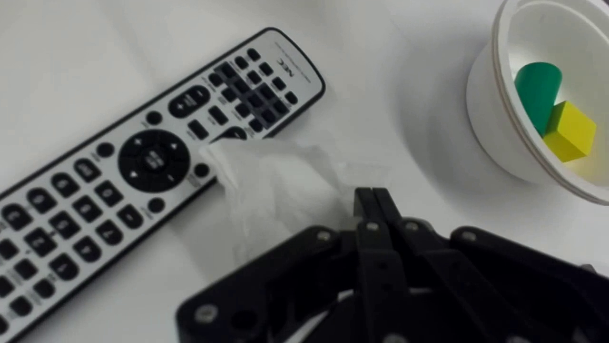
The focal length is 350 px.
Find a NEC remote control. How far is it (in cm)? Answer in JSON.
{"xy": [83, 210], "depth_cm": 14.4}
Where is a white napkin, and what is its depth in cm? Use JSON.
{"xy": [288, 185], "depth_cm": 17.4}
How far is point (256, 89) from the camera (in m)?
0.18
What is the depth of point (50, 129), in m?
0.17
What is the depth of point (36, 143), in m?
0.16
